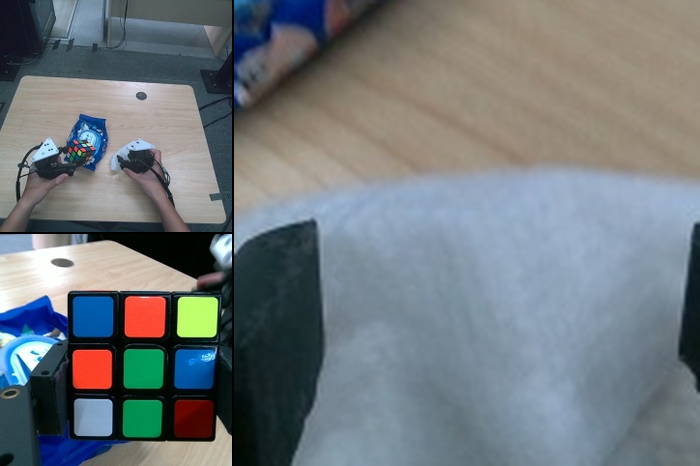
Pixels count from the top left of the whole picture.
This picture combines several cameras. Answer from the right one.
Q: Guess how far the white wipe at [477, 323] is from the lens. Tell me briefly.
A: Measured from the camera, the white wipe at [477, 323] is 10.0cm away.
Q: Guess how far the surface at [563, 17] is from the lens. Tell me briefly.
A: Measured from the camera, the surface at [563, 17] is 16.5cm away.
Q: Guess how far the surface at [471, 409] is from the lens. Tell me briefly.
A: Measured from the camera, the surface at [471, 409] is 9.6cm away.
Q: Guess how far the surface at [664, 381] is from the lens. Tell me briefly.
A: Measured from the camera, the surface at [664, 381] is 10.4cm away.
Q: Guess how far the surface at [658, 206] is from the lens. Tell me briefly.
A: Measured from the camera, the surface at [658, 206] is 11.2cm away.
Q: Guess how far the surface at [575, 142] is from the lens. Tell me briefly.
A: Measured from the camera, the surface at [575, 142] is 14.6cm away.
